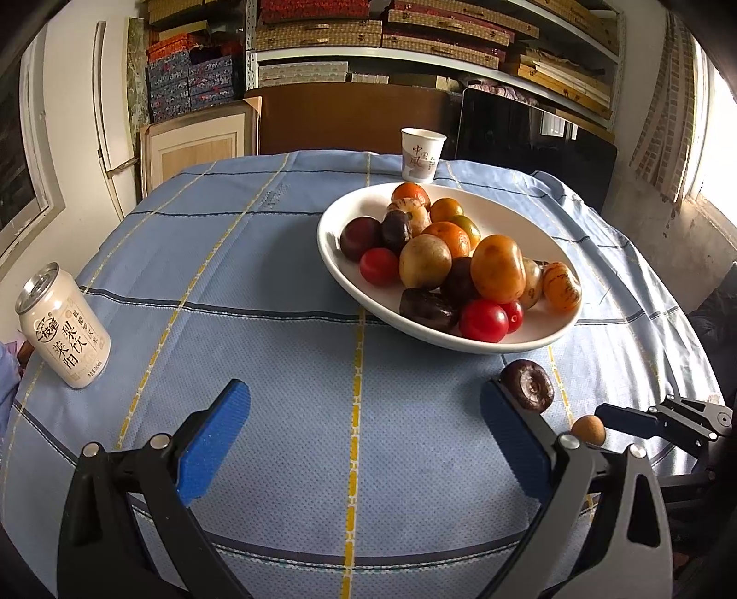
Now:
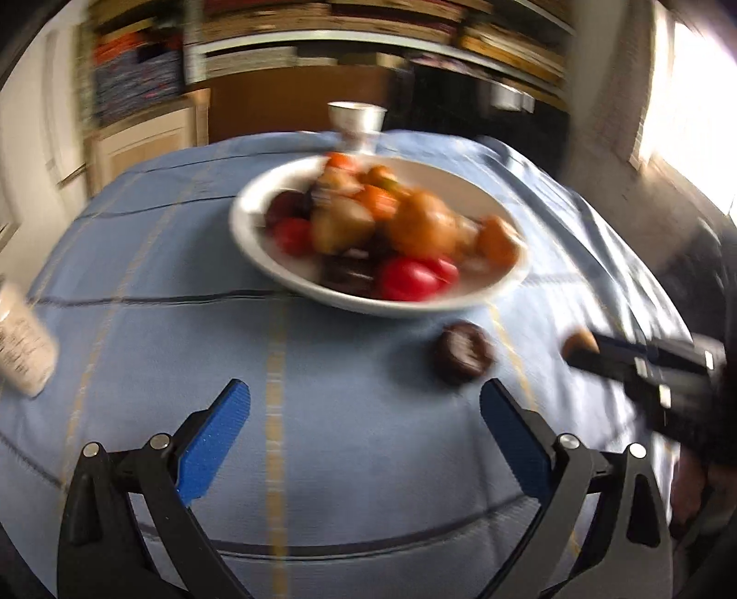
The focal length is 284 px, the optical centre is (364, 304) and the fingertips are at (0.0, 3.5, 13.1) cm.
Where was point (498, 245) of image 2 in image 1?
[561, 291]
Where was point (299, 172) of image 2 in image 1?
[371, 197]
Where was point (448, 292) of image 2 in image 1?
[517, 333]
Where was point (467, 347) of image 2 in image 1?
[527, 383]
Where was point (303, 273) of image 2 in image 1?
[385, 303]
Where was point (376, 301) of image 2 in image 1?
[456, 337]
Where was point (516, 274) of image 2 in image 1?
[573, 318]
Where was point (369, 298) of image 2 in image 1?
[450, 334]
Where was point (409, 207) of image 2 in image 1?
[491, 251]
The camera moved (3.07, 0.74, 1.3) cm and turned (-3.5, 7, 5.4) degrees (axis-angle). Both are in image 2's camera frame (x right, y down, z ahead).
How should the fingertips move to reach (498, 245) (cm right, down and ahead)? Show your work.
Match in image 1: (561, 291)
Lens distortion: too large to triangulate
Depth ≈ 18.5 cm
Right of the camera ≈ 9.7 cm
Down from the camera ≈ -4.2 cm
From the fingertips = (right, down, depth) - fingertips = (9.7, -4.2, 18.5) - (0.0, 3.5, 13.1) = (9.7, -7.7, 5.4) cm
Is that point where the fingertips would close? no
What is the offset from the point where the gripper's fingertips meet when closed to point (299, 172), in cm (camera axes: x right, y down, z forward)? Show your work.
Match in image 1: (371, 197)
Lens distortion: too large to triangulate
Depth ≈ 28.0 cm
Right of the camera ≈ -7.1 cm
Down from the camera ≈ -14.3 cm
From the fingertips = (right, down, depth) - fingertips = (-7.1, -14.3, 28.0) - (0.0, 3.5, 13.1) = (-7.1, -17.8, 14.9) cm
Is that point where the fingertips would close? no
